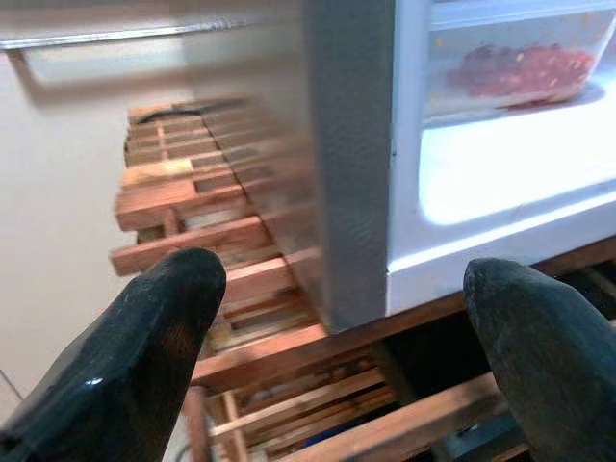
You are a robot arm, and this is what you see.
1. Please compare pixel (501, 329) and pixel (352, 73) and say which is nearer to the camera. Use a full sentence.
Measured from the camera, the closer of pixel (501, 329) and pixel (352, 73) is pixel (501, 329).
2. Please verify whether the lens is less than 6 cm from pixel (397, 193). True or false?
False
3. How much further from the lens than pixel (409, 37) is pixel (226, 171)? Use a full sentence.
Subtracting the depth of pixel (409, 37) from that of pixel (226, 171) gives 20.4 cm.
